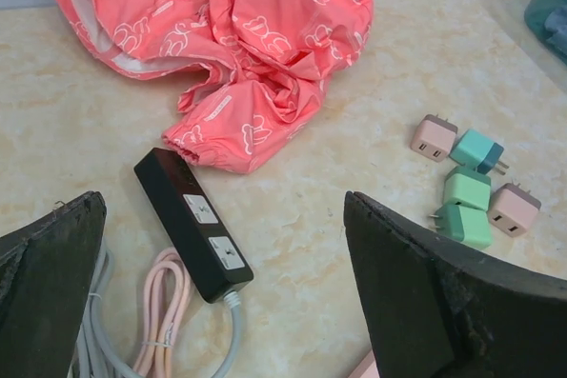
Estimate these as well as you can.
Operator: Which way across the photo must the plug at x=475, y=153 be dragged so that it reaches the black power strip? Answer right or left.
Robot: left
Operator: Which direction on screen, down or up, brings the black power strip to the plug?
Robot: up
